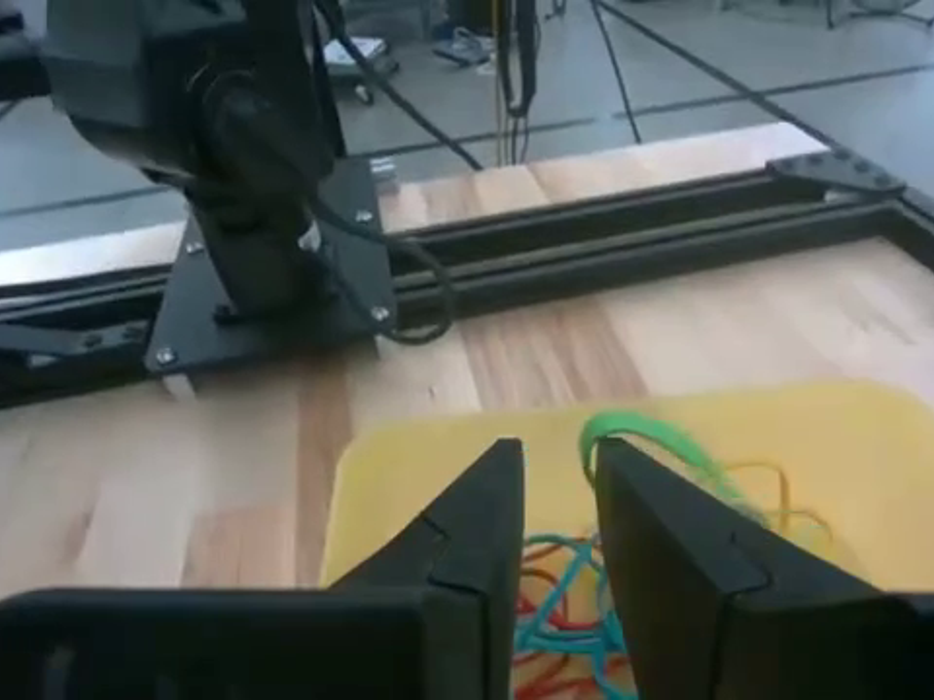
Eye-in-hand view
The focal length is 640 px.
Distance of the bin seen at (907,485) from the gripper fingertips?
16.4 centimeters
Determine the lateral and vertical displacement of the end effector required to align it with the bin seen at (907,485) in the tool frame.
12.6 centimeters right / 5.9 centimeters down
